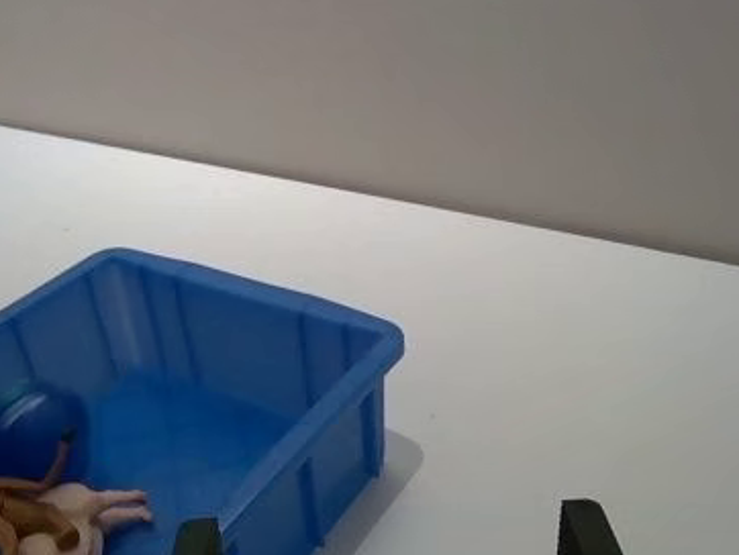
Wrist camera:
Does the spot at (325, 192) lie farther from the camera than the spot at (207, 480)?
Answer: Yep
What distance separates the spot at (419, 313) from the camera? In cm, please.
Answer: 47.8
Could you figure out which of the spot at (609, 205) and the spot at (315, 521) is farther away?
Answer: spot at (609, 205)
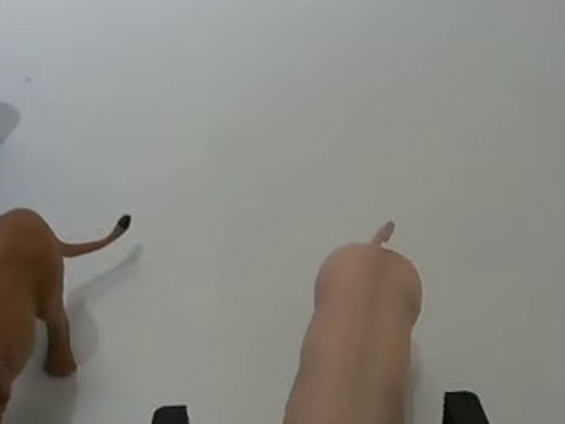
Does the spot at (219, 53) lie farther from the camera than the pink pig doll seen at (352, 350)?
Answer: Yep
What distance separates the spot at (435, 419) from the camera? In cm, please.
Answer: 20.2
Could you figure out which of the spot at (403, 348) and the spot at (205, 334) is farther away?
Answer: spot at (205, 334)
